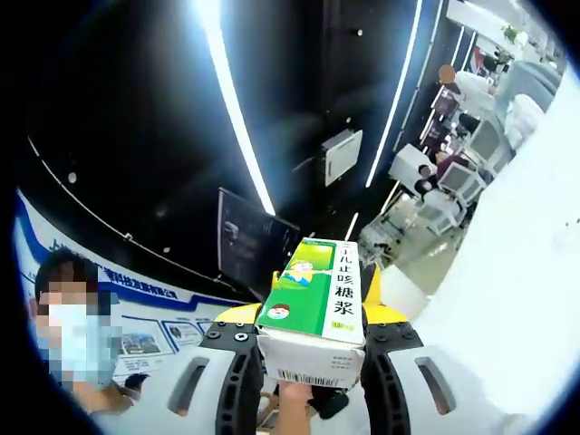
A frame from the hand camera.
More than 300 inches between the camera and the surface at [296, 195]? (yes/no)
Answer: no
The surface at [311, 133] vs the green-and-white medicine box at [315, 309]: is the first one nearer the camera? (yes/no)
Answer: no
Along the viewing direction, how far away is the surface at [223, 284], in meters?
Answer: The z-distance from the camera to the surface at [223, 284] is 3.970 meters.
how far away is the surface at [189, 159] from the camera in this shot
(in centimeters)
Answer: The surface at [189, 159] is at a depth of 183.4 centimeters.
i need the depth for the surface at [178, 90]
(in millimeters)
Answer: In camera coordinates, the surface at [178, 90] has a depth of 1224 millimeters.
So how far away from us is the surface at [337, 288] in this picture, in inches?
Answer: From where the picture was taken, the surface at [337, 288] is about 4.3 inches away.
